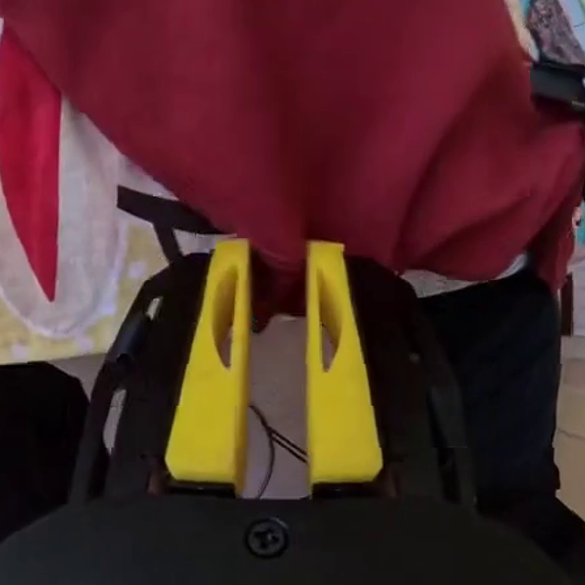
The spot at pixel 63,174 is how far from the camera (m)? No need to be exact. About 0.14 m.
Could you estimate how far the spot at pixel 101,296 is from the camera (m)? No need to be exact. About 0.17 m.
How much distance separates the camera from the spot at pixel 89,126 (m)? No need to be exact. About 0.15 m.
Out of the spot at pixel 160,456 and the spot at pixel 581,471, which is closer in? The spot at pixel 160,456.
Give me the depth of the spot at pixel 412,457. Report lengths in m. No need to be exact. About 0.07 m.
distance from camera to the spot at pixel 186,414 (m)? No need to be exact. About 0.07 m.
